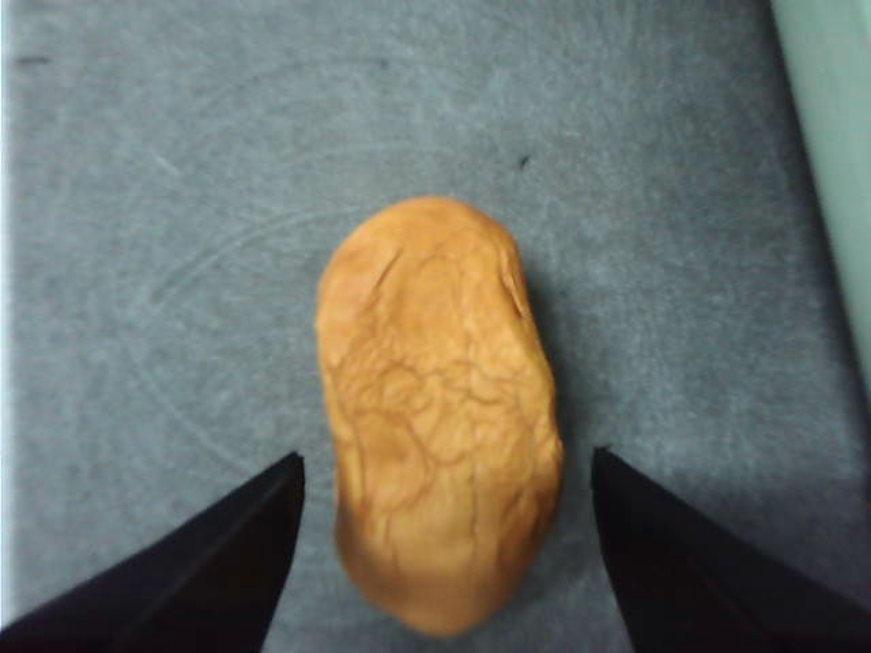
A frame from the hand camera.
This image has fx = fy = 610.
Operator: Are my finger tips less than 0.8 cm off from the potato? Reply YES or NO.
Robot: NO.
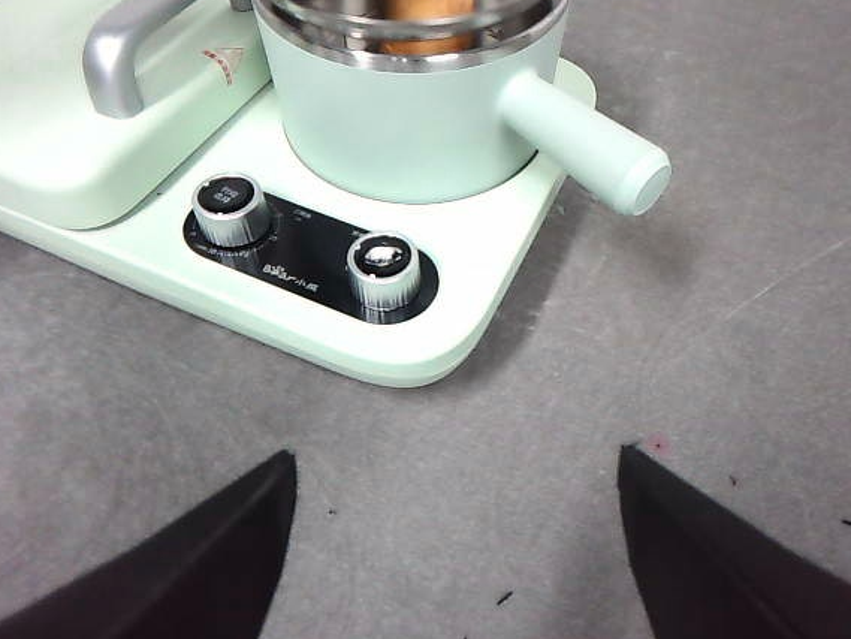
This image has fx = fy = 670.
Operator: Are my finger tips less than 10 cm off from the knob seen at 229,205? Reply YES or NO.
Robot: NO.
